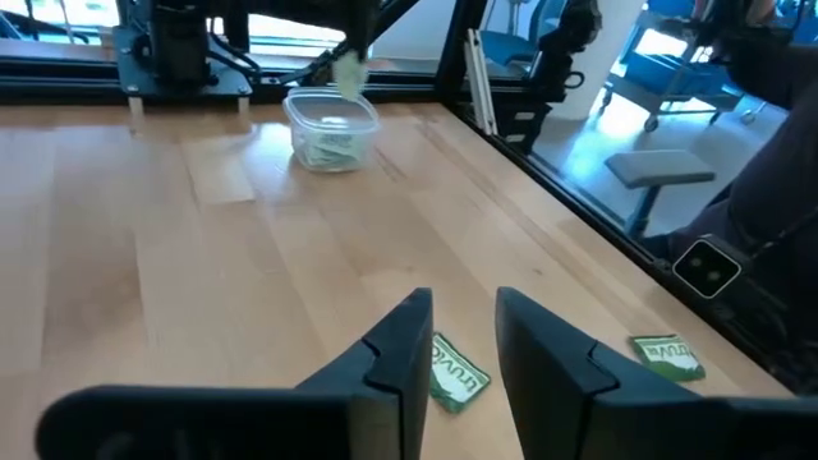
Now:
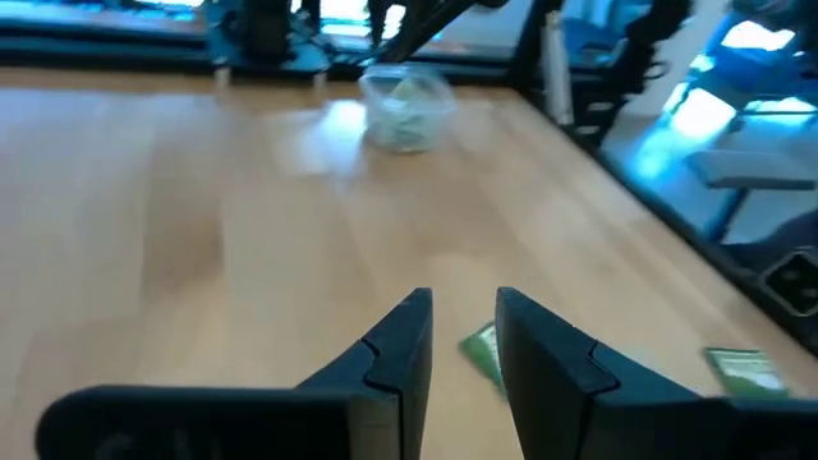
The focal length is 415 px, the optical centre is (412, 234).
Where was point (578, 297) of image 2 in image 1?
hidden
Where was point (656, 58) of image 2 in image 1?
[572, 68]
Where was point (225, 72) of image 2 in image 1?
[138, 100]
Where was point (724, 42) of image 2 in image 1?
[635, 50]
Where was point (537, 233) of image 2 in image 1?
[469, 243]
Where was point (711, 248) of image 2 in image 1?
[630, 243]
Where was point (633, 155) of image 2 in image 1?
[562, 158]
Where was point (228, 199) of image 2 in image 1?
[146, 235]
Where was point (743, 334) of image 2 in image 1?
[661, 320]
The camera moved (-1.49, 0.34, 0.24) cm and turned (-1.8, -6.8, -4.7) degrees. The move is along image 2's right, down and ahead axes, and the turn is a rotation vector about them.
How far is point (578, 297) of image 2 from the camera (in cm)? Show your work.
Same point in image 1: hidden, so can't triangulate
Depth by eye ≈ 32.2 cm
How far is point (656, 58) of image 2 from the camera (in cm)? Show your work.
Same point in image 1: (572, 68)
Lens distortion: small
With the camera's turn undone = (572, 68) rotated by (1.8, 6.8, 4.7) degrees = (649, 59)
Shift in x = 649 - 656 = -7 px, too small to triangulate
Depth by eye ≈ 70.8 cm
